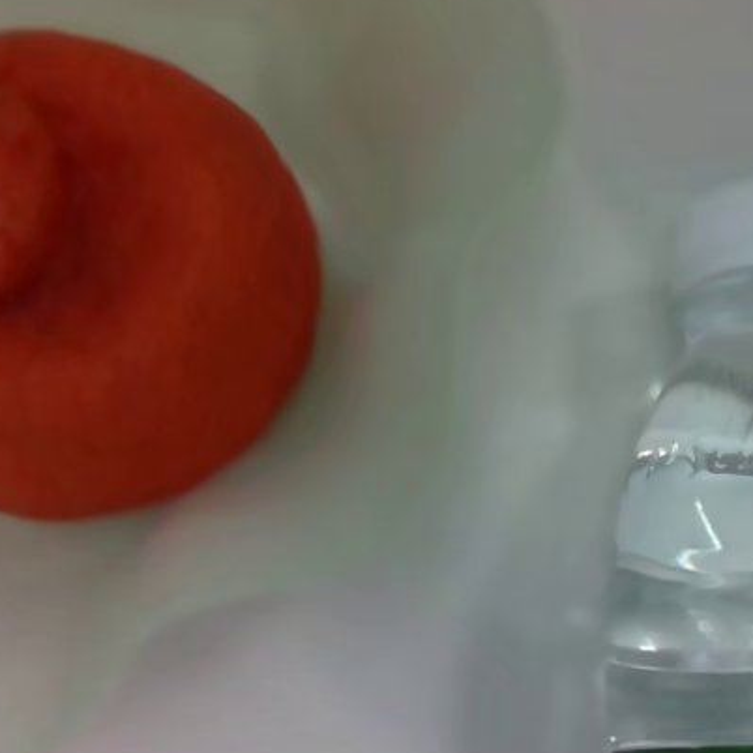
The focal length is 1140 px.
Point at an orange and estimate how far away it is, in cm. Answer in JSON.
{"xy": [103, 274], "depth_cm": 18.7}
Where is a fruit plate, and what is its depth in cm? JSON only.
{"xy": [383, 347], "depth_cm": 22.9}
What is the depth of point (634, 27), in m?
0.24
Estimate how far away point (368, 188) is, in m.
0.23
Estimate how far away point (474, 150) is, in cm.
23.8
